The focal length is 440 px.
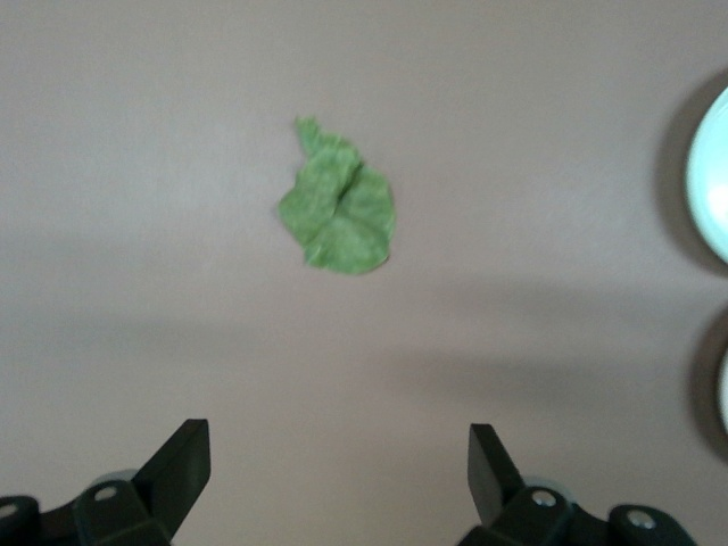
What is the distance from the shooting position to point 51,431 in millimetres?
442

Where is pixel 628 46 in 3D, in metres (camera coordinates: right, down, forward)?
(0.231, -0.205, 0.387)

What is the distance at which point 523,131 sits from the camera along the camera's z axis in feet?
1.303

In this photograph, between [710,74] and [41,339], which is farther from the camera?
[41,339]

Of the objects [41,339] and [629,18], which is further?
[41,339]

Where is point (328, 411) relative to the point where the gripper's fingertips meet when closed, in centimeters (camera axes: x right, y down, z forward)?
(-2.8, 6.8, 26.6)

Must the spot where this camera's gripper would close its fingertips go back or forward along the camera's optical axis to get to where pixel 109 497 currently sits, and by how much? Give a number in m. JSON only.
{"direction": "back", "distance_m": 0.062}

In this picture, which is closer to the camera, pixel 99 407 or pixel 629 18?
pixel 629 18

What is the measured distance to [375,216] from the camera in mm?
402

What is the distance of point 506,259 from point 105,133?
0.393 meters

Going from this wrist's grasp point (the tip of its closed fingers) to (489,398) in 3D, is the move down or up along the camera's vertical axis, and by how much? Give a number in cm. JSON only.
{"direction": "down", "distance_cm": 5.4}

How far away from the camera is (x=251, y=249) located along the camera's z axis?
41.6cm

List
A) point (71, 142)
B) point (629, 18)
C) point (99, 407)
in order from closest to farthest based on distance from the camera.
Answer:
point (629, 18) → point (71, 142) → point (99, 407)

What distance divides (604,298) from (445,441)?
20.4cm

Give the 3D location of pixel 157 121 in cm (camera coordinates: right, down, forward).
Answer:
(-19.5, -14.5, 40.6)

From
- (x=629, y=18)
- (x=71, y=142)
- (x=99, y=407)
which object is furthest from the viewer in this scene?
(x=99, y=407)

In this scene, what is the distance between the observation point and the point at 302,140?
40.1cm

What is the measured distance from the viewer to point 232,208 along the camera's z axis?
1.354 ft

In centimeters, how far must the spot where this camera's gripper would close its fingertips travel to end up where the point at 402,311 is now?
25.9

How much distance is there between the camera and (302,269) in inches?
16.42

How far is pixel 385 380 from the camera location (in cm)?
42.6

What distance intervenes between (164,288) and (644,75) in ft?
1.582

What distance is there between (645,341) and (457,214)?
0.216 metres

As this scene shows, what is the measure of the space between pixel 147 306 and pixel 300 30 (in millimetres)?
295

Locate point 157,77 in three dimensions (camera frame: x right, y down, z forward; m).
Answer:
(-0.193, -0.184, 0.401)

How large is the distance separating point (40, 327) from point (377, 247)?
0.341 metres

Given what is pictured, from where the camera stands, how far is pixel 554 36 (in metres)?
0.388
